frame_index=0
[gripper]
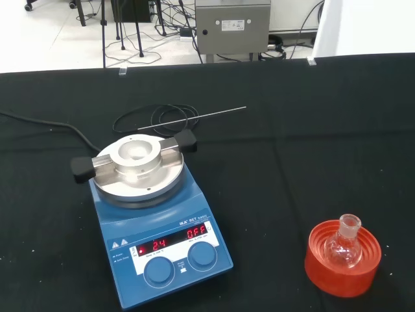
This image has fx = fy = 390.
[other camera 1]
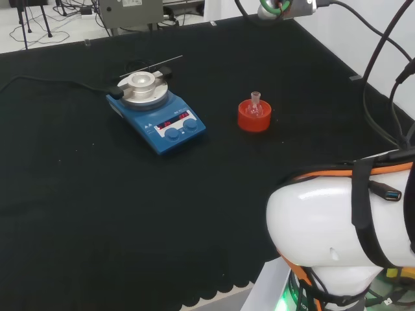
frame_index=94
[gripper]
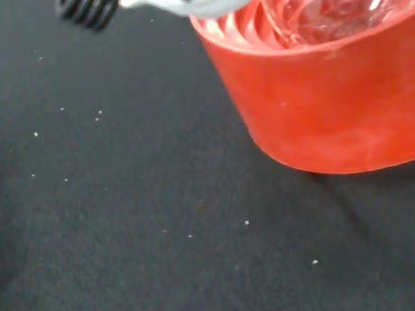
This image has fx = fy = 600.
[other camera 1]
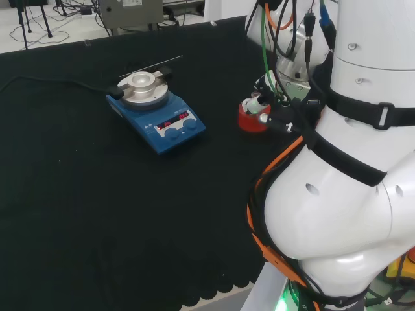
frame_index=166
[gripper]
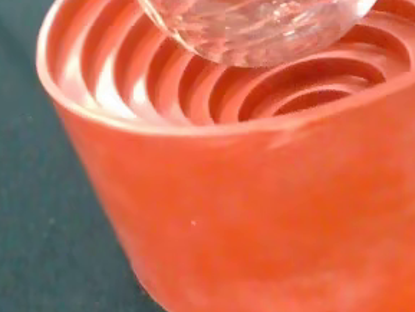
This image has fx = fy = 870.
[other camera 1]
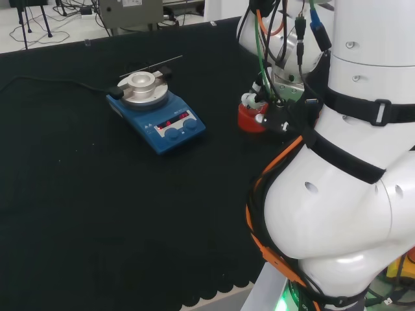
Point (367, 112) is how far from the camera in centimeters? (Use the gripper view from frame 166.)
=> 12.4
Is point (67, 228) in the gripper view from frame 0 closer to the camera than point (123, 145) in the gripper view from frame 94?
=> nope
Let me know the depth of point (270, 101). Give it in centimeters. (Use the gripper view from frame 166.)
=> 19.0
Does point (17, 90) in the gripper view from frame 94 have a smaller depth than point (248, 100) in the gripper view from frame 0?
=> yep
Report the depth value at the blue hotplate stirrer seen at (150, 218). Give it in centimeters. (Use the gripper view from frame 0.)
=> 57.6
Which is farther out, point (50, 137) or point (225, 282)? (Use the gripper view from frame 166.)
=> point (50, 137)
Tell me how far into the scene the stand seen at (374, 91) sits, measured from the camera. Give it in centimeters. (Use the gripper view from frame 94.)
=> 16.1
